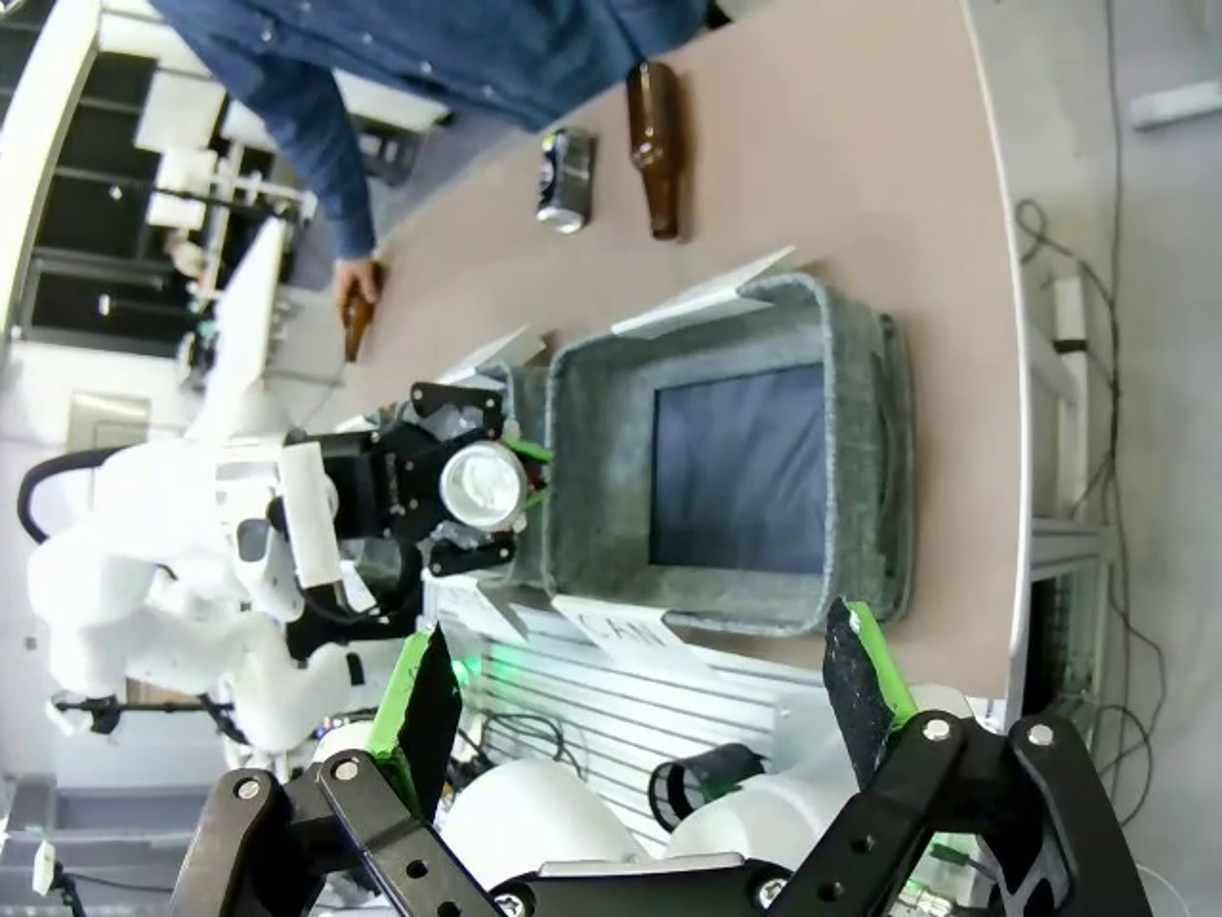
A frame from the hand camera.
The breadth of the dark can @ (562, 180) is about 5.8 cm.
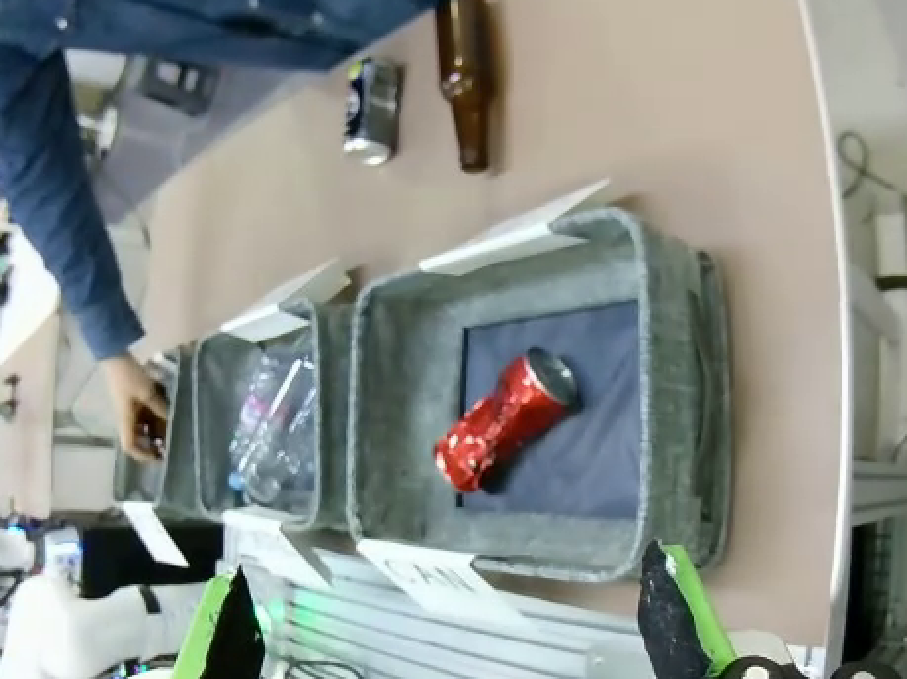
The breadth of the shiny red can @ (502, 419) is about 5.0 cm.
